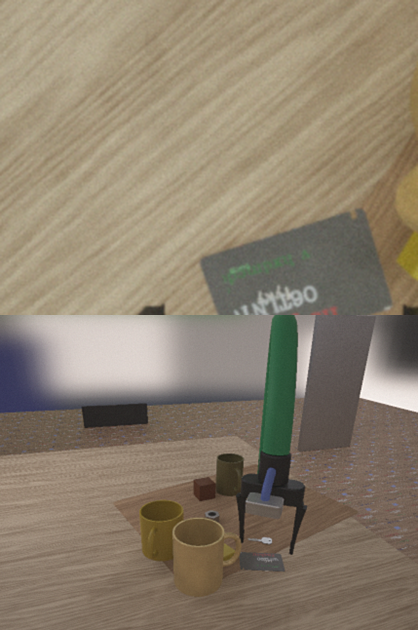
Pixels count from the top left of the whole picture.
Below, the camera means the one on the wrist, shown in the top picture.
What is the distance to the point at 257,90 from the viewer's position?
14.8 centimetres

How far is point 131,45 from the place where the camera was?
6.37 inches

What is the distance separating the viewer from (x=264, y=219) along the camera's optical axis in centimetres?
15.0

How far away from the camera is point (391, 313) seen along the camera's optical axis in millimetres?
135

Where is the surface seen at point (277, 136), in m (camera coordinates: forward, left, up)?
(0.147, -0.033, 0.010)

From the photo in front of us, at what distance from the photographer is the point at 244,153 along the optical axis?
0.495 ft

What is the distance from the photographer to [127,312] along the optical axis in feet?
0.553

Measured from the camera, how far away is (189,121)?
0.514 ft

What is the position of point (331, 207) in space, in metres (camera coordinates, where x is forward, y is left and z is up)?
(0.141, -0.060, -0.024)

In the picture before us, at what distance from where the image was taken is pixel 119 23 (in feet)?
0.534
